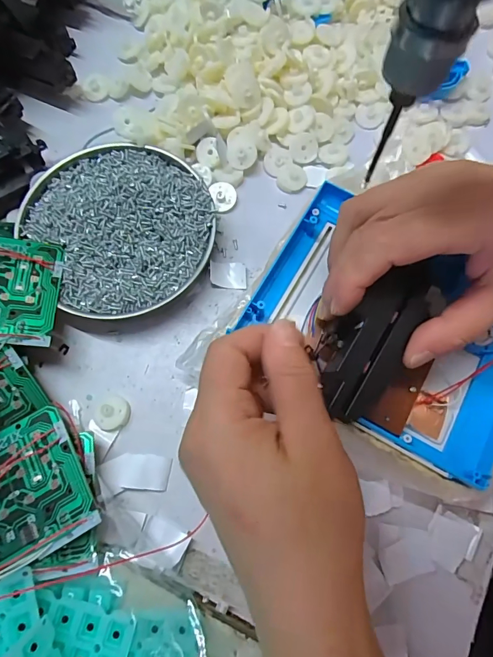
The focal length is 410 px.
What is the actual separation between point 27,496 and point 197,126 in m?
0.279

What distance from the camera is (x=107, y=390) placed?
0.274 meters

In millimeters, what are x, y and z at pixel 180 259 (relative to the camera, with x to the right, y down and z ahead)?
(-46, -48, 281)

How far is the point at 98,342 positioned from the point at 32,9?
0.280m

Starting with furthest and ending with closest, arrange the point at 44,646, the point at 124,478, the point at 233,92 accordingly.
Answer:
the point at 233,92
the point at 124,478
the point at 44,646

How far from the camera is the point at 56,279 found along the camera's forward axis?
0.269 m

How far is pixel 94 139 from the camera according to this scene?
33.5 centimetres

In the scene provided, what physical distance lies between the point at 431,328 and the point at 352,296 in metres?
0.044

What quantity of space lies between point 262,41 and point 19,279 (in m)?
0.262

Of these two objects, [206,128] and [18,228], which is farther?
[206,128]

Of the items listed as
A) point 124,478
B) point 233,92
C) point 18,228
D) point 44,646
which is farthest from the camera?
point 233,92

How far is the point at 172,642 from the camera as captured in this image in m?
0.211

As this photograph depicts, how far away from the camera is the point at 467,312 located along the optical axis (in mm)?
198

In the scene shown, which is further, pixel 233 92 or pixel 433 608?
pixel 233 92

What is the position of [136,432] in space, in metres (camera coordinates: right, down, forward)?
(-0.072, 0.067, 0.264)

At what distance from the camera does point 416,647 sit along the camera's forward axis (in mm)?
232

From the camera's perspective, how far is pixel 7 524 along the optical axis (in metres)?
0.214

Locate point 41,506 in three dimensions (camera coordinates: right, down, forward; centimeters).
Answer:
(-10.9, 9.5, 21.6)

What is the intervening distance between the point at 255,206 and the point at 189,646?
0.281 metres

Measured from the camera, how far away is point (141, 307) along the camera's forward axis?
0.886ft

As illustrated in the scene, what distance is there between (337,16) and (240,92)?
4.89 inches

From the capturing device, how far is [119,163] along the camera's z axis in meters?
0.301
